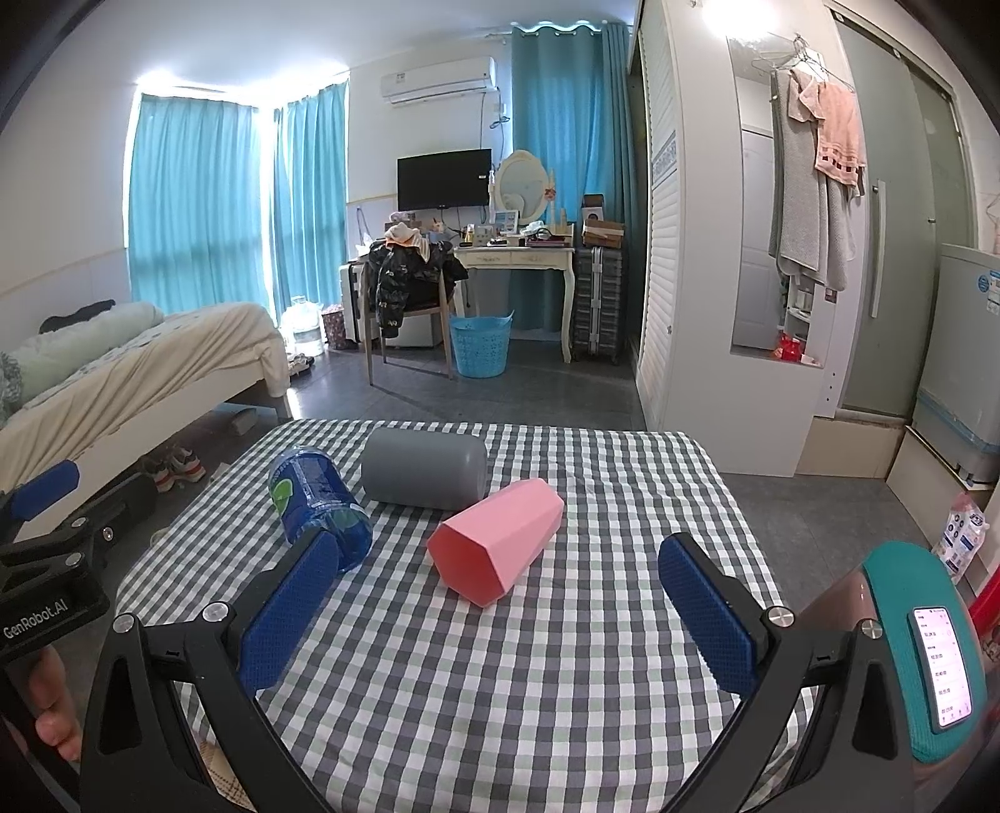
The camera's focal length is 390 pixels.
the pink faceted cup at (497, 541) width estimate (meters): 0.058
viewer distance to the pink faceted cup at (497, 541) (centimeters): 22.9
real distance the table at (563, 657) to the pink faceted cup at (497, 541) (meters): 0.088
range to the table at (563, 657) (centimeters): 20.7
